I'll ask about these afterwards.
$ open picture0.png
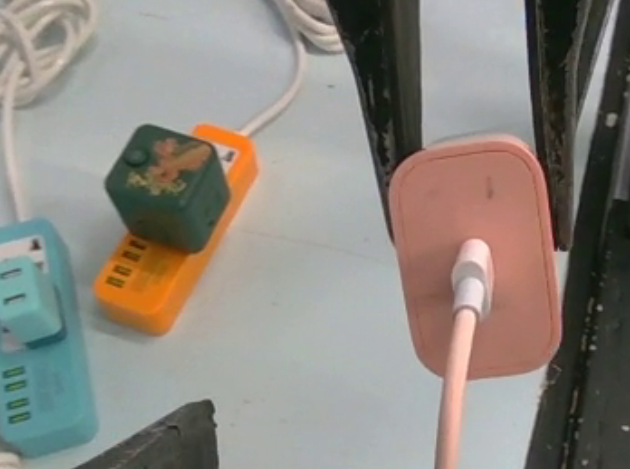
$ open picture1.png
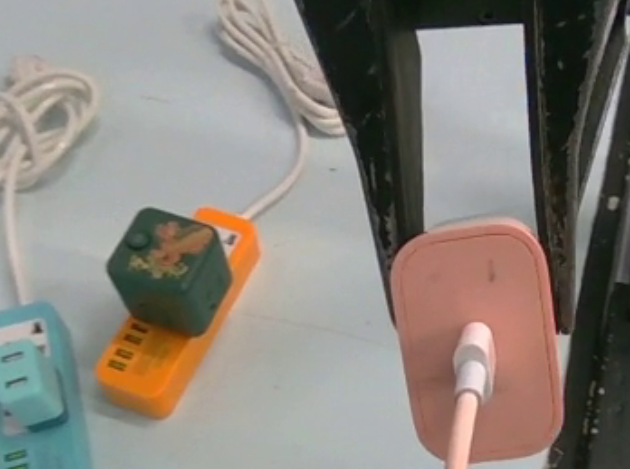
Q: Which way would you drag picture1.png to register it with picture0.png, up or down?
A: up
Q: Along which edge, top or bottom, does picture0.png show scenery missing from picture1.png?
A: bottom
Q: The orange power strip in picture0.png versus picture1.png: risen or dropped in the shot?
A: risen
